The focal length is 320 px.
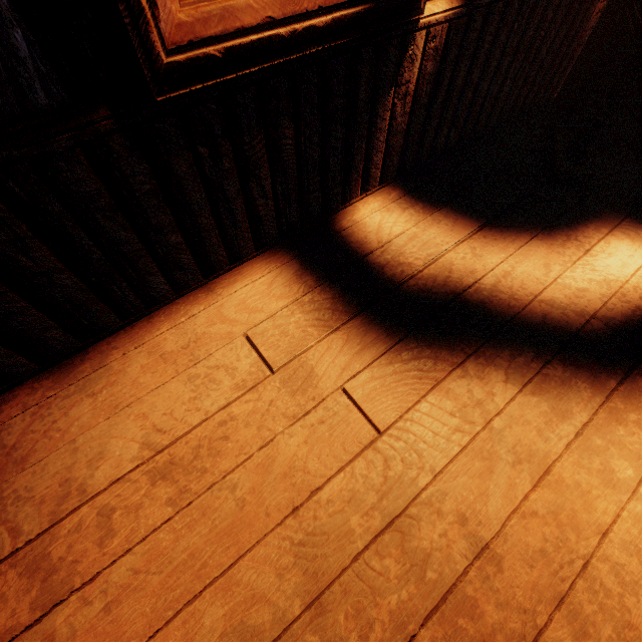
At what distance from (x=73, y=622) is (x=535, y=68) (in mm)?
3806

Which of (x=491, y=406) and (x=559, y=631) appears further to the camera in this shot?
(x=491, y=406)

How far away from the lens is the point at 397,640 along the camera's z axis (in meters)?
0.97

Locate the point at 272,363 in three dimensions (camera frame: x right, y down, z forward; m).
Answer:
(-0.22, 0.19, 1.45)

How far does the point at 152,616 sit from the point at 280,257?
5.03 ft

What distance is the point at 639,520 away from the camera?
3.72 ft

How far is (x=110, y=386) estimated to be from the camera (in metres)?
1.40

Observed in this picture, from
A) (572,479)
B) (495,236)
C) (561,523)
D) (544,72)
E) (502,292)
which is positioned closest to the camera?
(561,523)

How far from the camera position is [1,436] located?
4.22 ft

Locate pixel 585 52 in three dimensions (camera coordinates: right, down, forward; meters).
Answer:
(1.81, -1.84, 2.20)

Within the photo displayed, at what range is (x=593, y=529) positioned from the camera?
44.1 inches

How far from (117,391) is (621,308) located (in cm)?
242

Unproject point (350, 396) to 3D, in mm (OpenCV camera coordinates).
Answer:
(126, 323, 1371)

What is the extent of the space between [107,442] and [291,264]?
1158 millimetres

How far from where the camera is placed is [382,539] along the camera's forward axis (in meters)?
1.11

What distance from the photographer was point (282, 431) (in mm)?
1295

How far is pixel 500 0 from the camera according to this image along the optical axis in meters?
1.64

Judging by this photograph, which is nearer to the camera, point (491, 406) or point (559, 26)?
point (491, 406)

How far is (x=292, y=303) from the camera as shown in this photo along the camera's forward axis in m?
1.62

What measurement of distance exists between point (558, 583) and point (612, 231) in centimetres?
189

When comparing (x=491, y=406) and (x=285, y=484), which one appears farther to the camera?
(x=491, y=406)

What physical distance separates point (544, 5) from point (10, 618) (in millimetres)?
3705

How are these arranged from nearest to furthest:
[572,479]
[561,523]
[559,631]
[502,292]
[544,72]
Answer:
[559,631]
[561,523]
[572,479]
[502,292]
[544,72]
